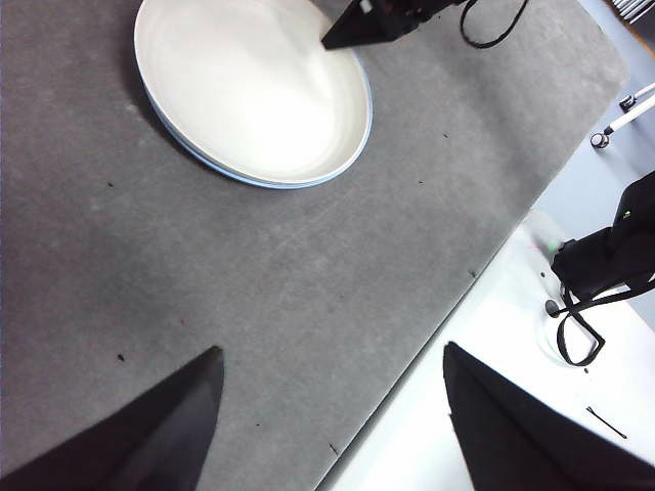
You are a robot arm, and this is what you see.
Prompt: whats the distance to the white plate located at column 257, row 92 from the gripper fingers
Response: 13.7in.

